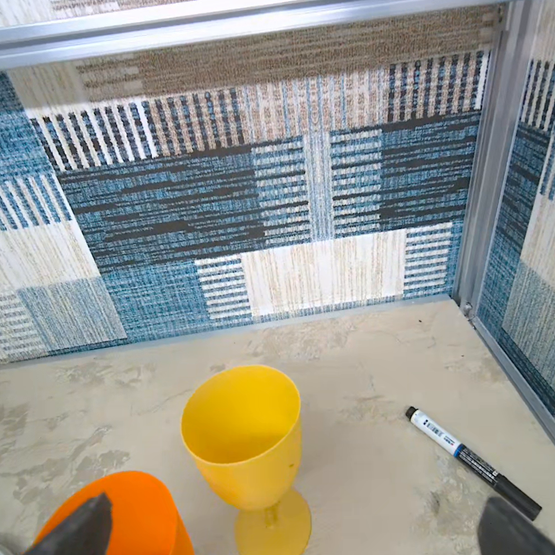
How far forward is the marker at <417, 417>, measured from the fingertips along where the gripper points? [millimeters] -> Roughly 263 mm.
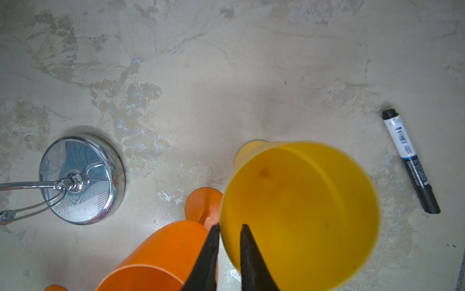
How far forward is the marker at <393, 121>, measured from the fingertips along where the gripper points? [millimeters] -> Roughly 143 mm.
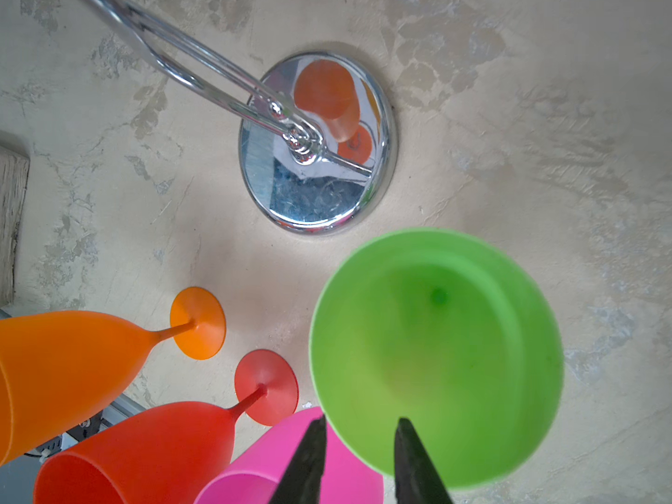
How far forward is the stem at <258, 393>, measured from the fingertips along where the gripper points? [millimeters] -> Roughly 163 mm.
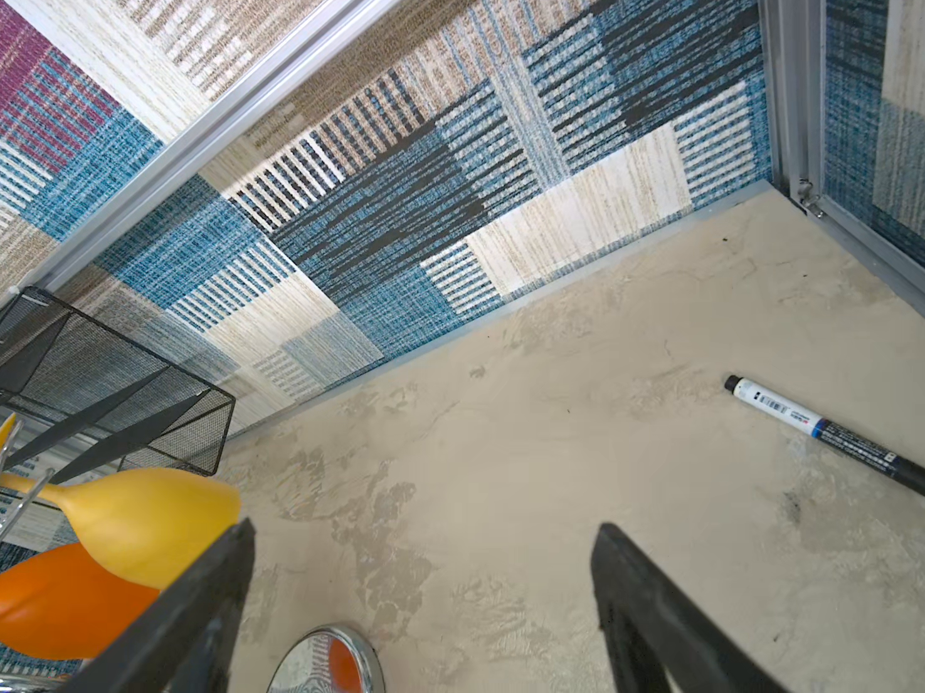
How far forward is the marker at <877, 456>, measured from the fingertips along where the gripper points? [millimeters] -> Roughly 149 mm.
